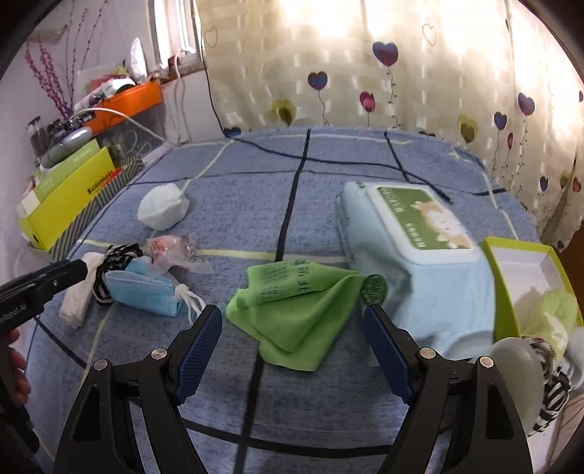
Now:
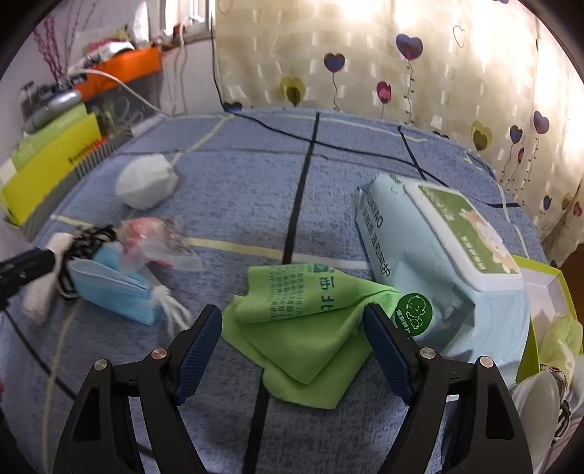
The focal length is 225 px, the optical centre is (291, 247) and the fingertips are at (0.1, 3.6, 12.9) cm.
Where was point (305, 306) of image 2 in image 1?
[287, 289]
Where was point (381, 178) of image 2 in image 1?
[348, 185]
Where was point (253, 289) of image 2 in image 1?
[251, 282]
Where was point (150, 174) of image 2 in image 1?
[166, 201]
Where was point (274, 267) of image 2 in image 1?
[266, 264]
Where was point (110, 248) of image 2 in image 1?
[139, 261]
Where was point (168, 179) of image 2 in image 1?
[181, 204]
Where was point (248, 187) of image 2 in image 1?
[247, 205]
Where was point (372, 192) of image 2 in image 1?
[343, 198]
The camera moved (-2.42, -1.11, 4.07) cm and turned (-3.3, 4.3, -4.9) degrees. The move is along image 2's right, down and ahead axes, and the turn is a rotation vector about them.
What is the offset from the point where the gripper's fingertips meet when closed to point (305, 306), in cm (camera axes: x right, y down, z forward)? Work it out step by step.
In image 1: (287, 289)
Lens distortion: small
With the camera's turn undone = (287, 289) rotated by (3.3, -4.3, 4.9) degrees = (267, 275)
Shift in x = 267 - 305 = -38 px
Pixels from centre = 267 - 291 = -24 px
Depth = (focal length * move right - pixels from centre * move ahead) / shift = (225 * (-2.42) - (-24) * 4.07) / (-38) = (-544.5 - (-97.68)) / (-38) = -446.82 / (-38) = 11.8 cm
Right of the camera = (x - centre x) * depth / focal length = (305 - 291) * 11.8 / 225 = 0.7 cm
Down from the camera = (y - centre y) * depth / focal length = (306 - 247) * 11.8 / 225 = 3.1 cm
From the fingertips = (right, down, depth) - fingertips = (0.7, 3.1, 11.8) - (0.1, 3.6, 12.9) = (0.6, -0.5, -1.1) cm
Between the fingers? yes
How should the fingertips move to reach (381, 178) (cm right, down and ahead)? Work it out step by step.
In image 1: (348, 185)
Lens distortion: too large to triangulate
Estimated depth ~ 15.1 cm
Right of the camera ~ 6.6 cm
Down from the camera ~ -5.1 cm
From the fingertips = (right, down, depth) - fingertips = (6.6, -5.1, 15.1) - (0.1, 3.6, 12.9) = (6.5, -8.7, 2.2) cm
Between the fingers? no
